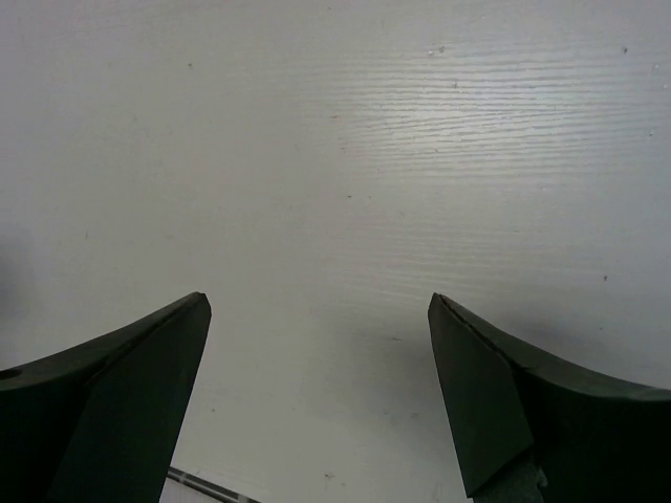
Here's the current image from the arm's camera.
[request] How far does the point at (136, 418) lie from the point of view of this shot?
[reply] 0.097 metres
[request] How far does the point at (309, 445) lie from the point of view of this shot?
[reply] 0.301 metres
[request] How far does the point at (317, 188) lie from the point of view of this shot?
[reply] 0.275 metres
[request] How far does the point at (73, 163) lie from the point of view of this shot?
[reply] 0.375 metres
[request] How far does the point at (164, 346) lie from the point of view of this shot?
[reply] 0.111 metres
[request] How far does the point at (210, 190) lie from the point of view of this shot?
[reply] 0.313 metres
